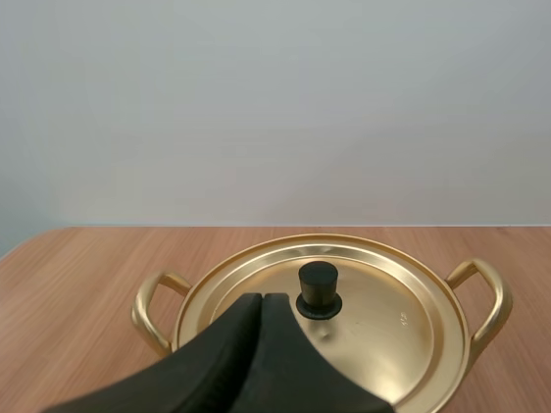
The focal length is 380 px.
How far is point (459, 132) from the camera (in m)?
0.387
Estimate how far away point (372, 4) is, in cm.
32.9
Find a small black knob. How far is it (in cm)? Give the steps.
Location: (320, 302)
Edge pixels: (319, 261), (319, 319)
Span in pixels = 319 - 261 = 58 px
Physical span ≈ 3.3 cm
Distance = focal length · physical span / span in pixels = 380 · 3.3 / 58 = 21.6 cm
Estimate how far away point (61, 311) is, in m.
0.334
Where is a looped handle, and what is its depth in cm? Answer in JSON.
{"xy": [154, 336], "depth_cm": 20.6}
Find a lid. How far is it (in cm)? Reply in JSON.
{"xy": [398, 335], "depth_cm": 21.2}
